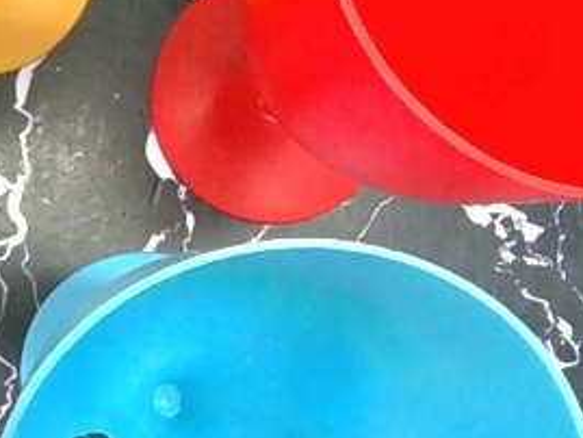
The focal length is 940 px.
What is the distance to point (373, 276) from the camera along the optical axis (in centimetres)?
14.9

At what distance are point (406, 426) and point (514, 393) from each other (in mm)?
23

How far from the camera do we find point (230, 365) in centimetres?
19.0

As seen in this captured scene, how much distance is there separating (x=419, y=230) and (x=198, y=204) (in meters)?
0.070

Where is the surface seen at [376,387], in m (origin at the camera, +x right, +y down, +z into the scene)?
(0.014, 0.029, 0.167)

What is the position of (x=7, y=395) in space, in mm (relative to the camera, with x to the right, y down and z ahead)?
(-86, 53, 273)

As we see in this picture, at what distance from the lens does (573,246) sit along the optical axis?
12.76 inches

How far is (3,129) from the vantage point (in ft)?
0.901

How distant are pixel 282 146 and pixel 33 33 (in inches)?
3.19

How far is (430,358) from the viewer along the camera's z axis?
0.156m

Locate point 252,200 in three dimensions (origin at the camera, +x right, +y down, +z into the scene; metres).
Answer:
(-0.013, -0.005, 0.292)

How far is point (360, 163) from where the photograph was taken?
0.540ft

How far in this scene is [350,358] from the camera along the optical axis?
0.169 m

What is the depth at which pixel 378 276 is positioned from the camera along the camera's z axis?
149 mm

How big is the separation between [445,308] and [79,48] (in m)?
0.172

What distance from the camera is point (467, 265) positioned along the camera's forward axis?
0.315 meters
